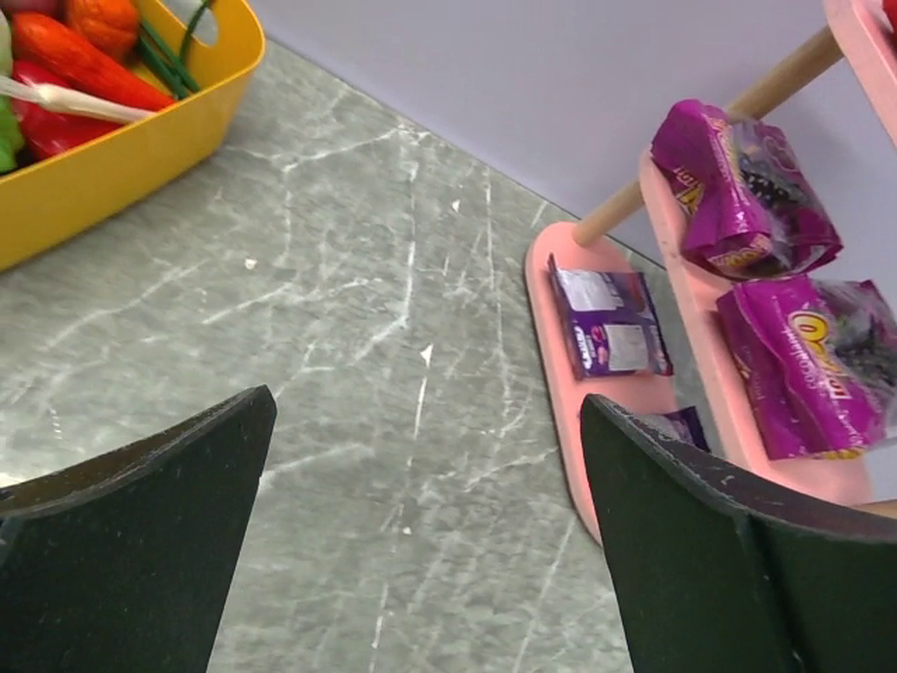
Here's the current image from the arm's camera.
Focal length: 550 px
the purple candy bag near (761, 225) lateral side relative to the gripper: Right
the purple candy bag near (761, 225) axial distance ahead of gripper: 10 inches
